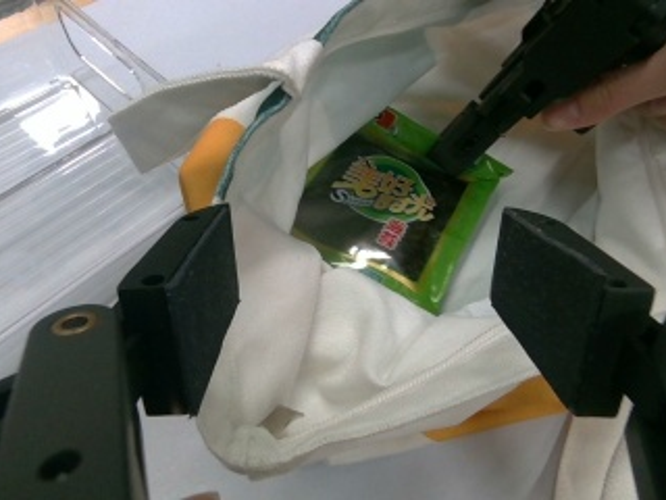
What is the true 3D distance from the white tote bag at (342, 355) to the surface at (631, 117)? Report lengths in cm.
20.3 centimeters
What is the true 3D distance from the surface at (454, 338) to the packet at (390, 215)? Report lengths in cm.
9.3 centimeters
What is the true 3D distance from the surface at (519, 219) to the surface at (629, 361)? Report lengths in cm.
3.8 centimeters
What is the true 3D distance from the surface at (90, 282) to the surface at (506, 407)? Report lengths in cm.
22.0 centimeters
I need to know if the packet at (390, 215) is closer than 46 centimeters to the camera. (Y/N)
Y
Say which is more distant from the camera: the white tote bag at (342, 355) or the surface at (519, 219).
The white tote bag at (342, 355)
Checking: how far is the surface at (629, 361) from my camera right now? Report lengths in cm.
7.5 centimeters
